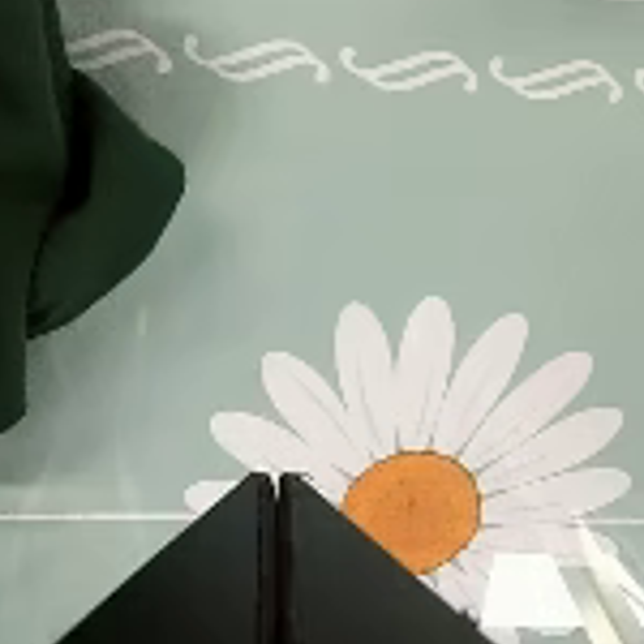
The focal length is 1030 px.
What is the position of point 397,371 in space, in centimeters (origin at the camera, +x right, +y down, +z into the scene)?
(1.9, 1.2, 25.6)

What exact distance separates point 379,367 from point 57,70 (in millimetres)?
103

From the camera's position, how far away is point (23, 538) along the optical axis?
0.256 meters

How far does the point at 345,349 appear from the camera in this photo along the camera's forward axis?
0.829ft

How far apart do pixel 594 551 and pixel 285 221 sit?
12.7 centimetres

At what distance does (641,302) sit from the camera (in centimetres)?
26.1

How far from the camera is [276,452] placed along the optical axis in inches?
10.18

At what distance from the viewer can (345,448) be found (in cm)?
26.1

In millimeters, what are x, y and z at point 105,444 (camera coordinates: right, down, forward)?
(-53, 30, 251)

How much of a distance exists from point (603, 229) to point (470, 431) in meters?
0.060

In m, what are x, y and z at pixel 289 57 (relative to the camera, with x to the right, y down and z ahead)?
(-0.007, -0.058, 0.229)

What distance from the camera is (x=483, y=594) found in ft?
0.927

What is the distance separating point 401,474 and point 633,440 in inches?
2.45

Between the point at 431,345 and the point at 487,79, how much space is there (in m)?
0.065

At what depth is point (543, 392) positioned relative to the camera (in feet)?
0.868

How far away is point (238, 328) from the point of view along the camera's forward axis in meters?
0.247

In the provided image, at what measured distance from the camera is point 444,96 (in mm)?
237
